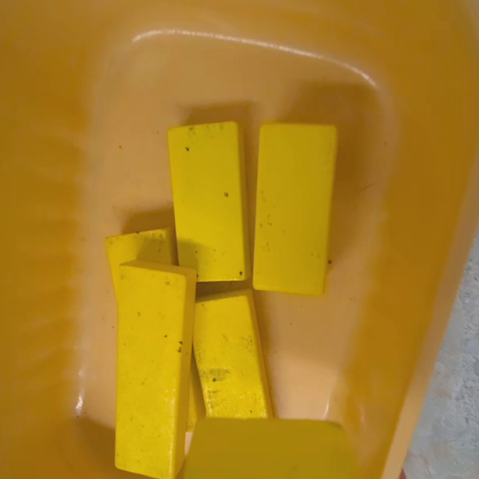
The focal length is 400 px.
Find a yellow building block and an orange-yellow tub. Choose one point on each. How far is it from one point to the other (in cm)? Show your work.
Yellow building block: pixel (207, 170), depth ~ 16.1 cm
Orange-yellow tub: pixel (117, 36), depth ~ 16.2 cm
Gap across the image ~ 6.3 cm
Depth gap = 16.2 - 16.1 = 0.1 cm
Total distance = sqrt(gap across the image**2 + depth gap**2) = sqrt(6.3**2 + 0.1**2) = 6.3 cm
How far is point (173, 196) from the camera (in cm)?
16.5
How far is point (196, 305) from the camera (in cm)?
17.4
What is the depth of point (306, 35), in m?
0.15
